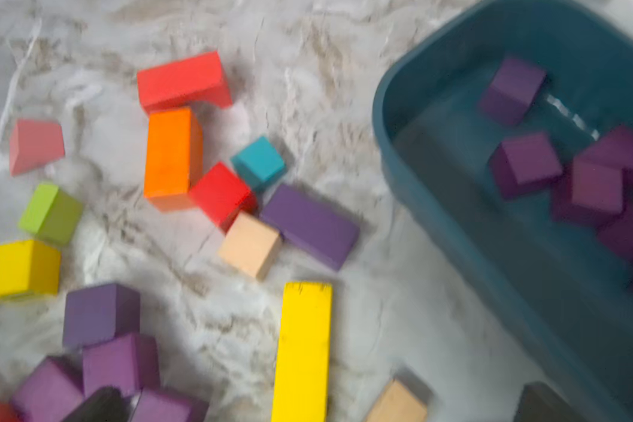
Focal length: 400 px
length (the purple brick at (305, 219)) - 60 millimeters
